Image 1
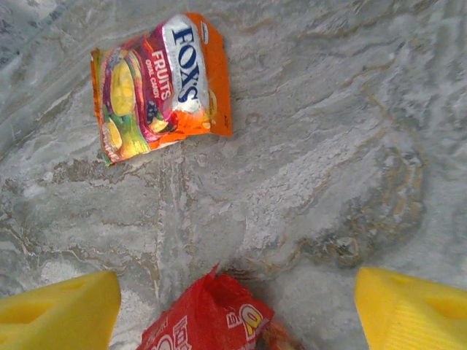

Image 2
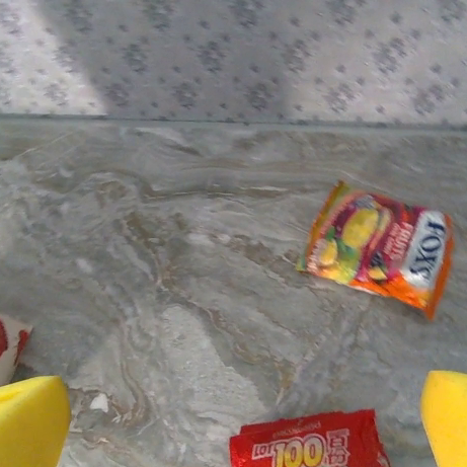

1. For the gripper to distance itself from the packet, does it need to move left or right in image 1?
Right.
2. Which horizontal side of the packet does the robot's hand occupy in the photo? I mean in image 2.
Left.
